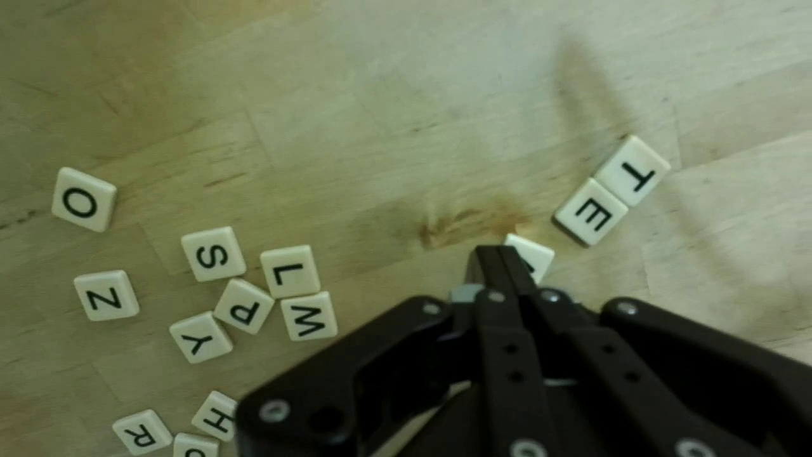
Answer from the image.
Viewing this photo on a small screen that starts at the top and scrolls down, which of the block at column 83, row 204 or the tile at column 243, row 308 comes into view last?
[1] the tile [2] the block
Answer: [1]
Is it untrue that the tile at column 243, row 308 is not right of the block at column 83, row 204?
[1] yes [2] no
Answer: [1]
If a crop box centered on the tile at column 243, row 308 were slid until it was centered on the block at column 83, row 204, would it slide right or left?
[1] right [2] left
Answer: [2]
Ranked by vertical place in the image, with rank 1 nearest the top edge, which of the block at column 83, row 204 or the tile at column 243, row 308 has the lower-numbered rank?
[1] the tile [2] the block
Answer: [2]
